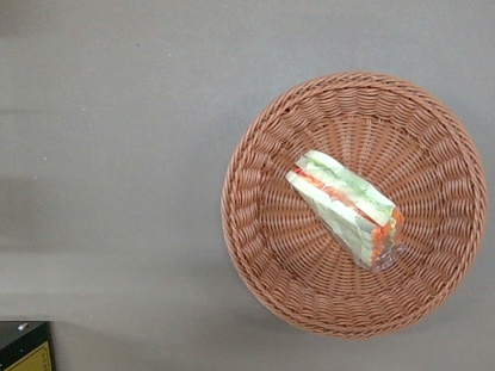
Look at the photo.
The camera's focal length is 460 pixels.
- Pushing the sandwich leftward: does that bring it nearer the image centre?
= yes
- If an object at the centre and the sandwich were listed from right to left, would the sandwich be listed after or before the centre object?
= before
